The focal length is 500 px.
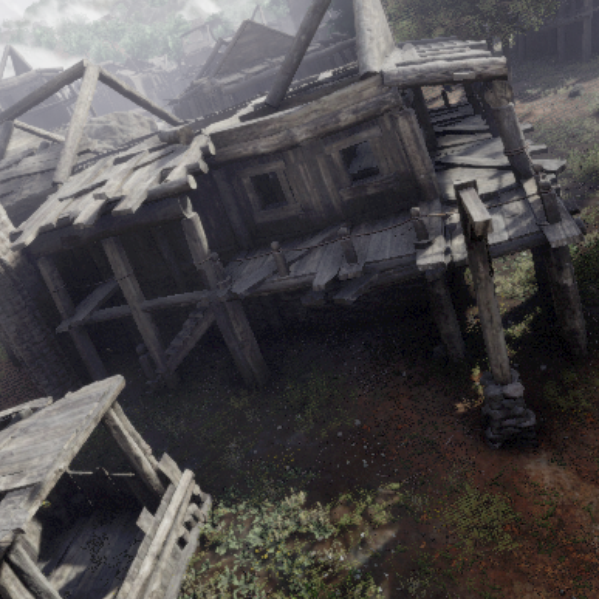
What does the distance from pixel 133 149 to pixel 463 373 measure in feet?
43.6

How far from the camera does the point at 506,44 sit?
931 inches

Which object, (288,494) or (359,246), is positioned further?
(359,246)

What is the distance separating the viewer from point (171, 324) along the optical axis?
49.7ft

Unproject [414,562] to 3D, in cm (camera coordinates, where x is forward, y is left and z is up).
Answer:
(768, -168, -392)

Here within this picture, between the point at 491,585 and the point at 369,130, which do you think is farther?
the point at 369,130

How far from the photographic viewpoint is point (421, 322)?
12.7 metres

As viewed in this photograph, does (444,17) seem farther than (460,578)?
Yes

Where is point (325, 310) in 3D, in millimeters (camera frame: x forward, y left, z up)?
(13719, -679, -278)

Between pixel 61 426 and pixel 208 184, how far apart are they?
7.43m

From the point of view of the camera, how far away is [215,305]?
11536mm

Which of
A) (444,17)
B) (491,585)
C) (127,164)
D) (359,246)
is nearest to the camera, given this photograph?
(491,585)

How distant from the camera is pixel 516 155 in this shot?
10.9m

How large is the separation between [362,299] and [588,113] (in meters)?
17.0

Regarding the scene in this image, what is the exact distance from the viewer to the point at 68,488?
10.0 metres

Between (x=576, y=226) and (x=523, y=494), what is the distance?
4.49 meters

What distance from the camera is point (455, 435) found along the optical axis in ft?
30.8

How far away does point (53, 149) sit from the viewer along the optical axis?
15.4 metres

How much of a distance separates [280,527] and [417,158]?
807cm

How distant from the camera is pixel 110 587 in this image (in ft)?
28.1

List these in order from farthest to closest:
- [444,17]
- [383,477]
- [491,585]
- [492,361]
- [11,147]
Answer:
[444,17] > [11,147] > [383,477] > [492,361] > [491,585]

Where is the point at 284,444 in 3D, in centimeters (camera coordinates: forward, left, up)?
(1047, 36, -303)

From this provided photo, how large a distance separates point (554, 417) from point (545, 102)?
2245 centimetres
